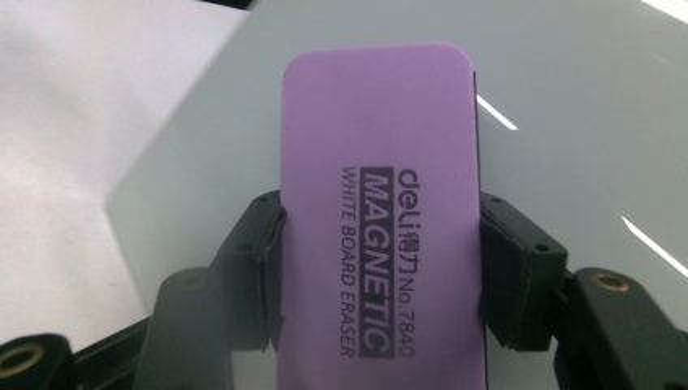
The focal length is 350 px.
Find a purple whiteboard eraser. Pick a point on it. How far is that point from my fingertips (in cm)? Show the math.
Where the fingertips would meet: at (371, 215), depth ≈ 11.2 cm
Purple whiteboard eraser: at (383, 325), depth ≈ 7.3 cm
Forward = object depth - fingertip depth = 7.3 - 11.2 = -3.9 cm
Right of the fingertips ≈ -0.1 cm
Down from the fingertips ≈ 2.0 cm
Straight-line distance = √(forward² + right² + down²) = √((-3.9)² + (-0.1)² + 2.0²) = 4.4 cm
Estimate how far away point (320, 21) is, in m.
0.143
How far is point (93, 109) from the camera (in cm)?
23.8
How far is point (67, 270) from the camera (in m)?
0.166
